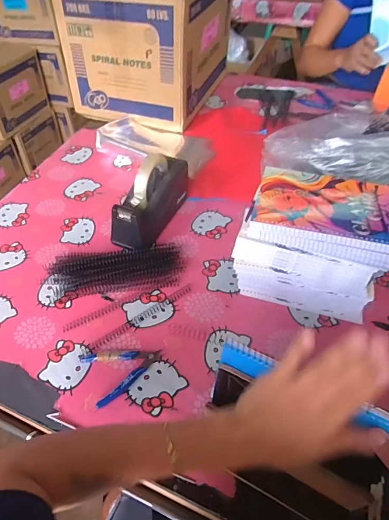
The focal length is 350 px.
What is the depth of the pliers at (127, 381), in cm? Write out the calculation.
Edge pixels: (80, 358), (159, 358)
Actual span across the line of sight ≈ 11.9 cm
Span in the image = 159 - 80 = 79 px
Distance from the camera = focal length · actual span / span in the image = 350 · 11.9 / 79 = 52.7 cm
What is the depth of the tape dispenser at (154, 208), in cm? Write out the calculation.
Edge pixels: (180, 159), (120, 247)
Actual span across the line of sight ≈ 20.7 cm
Span in the image = √((180 - 120)² + (247 - 159)²) = 107 px
Distance from the camera = focal length · actual span / span in the image = 350 · 20.7 / 107 = 67.7 cm
